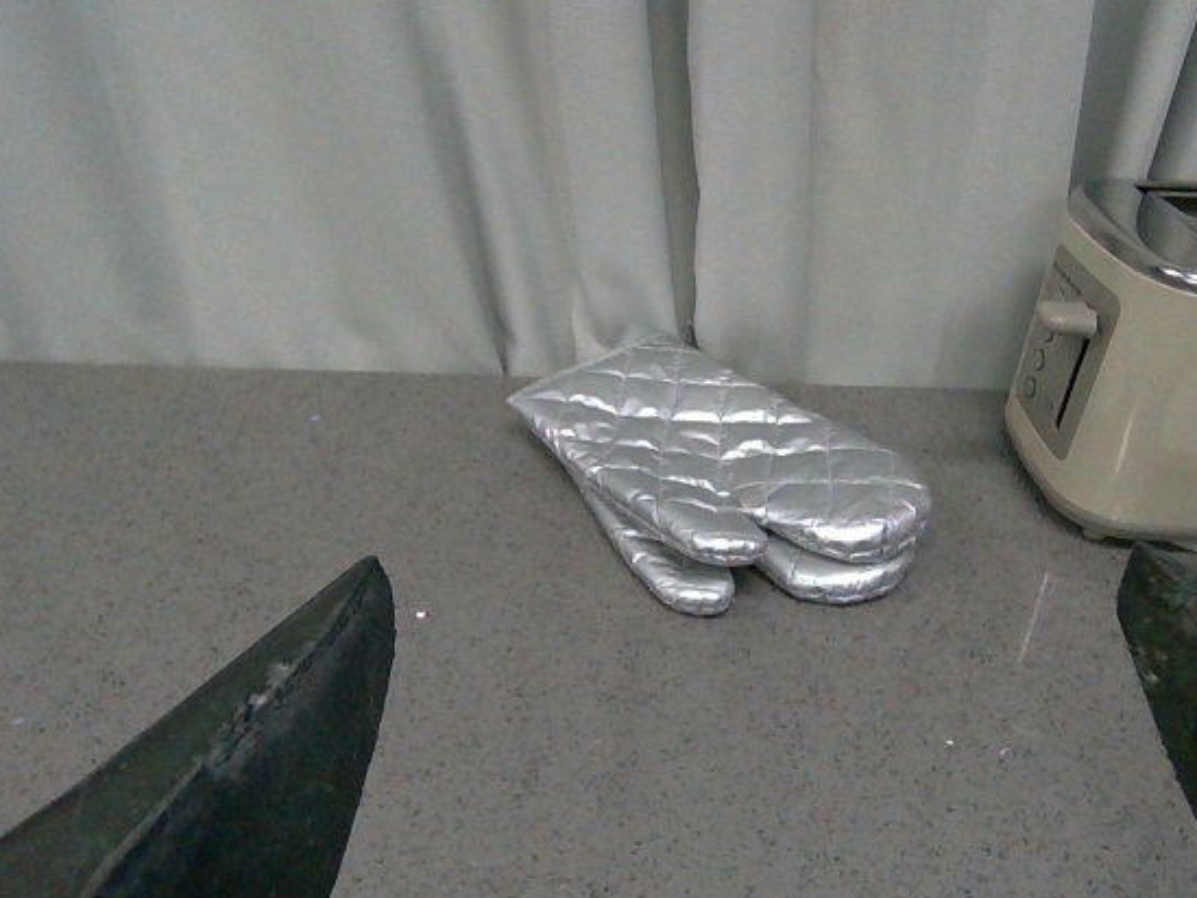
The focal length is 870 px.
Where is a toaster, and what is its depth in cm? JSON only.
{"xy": [1185, 399], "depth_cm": 47.0}
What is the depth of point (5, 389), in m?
0.654
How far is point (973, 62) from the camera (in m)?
0.556
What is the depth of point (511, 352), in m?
0.694
